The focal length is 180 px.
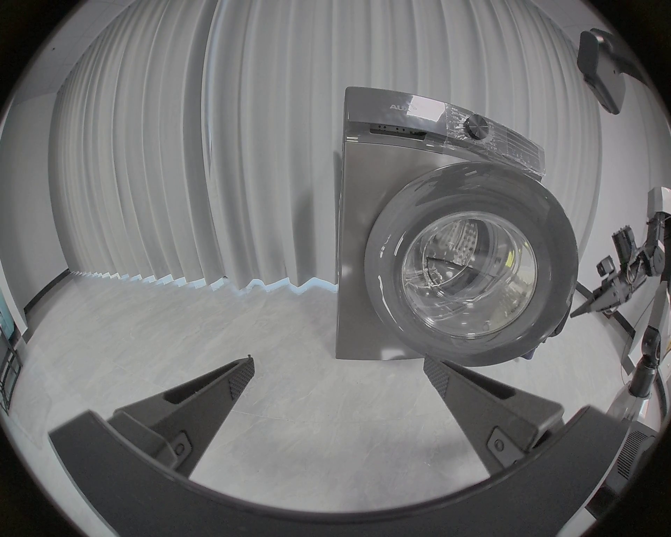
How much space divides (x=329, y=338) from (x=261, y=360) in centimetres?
30.5

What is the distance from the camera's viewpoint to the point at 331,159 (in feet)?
2.572

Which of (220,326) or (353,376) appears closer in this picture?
(353,376)

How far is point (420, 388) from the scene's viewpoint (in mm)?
557

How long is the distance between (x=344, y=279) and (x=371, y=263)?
0.312 feet

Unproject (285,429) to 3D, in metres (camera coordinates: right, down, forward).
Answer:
(-0.154, 0.497, 0.437)

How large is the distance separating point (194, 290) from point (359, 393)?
1.183 metres

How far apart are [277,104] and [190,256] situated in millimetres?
1016

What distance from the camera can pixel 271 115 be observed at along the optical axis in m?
0.676

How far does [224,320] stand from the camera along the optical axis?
838 mm

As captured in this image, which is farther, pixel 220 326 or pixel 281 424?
pixel 220 326

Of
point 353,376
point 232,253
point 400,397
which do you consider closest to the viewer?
point 400,397

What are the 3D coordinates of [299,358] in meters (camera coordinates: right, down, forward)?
(-0.145, 0.364, 0.682)

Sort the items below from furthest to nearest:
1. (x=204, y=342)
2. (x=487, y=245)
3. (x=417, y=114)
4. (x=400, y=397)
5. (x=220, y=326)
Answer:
(x=220, y=326) → (x=204, y=342) → (x=400, y=397) → (x=487, y=245) → (x=417, y=114)

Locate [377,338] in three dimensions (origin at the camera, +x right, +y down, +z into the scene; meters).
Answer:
(0.147, 0.243, 0.596)

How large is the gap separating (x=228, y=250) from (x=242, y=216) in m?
0.213

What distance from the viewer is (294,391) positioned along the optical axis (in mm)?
559

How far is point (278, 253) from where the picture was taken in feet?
3.491

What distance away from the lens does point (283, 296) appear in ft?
3.400

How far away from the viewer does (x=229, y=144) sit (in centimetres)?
73.6

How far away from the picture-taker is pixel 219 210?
84.2 cm

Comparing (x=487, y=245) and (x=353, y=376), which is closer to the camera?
(x=487, y=245)

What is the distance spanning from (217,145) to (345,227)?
2.717 ft
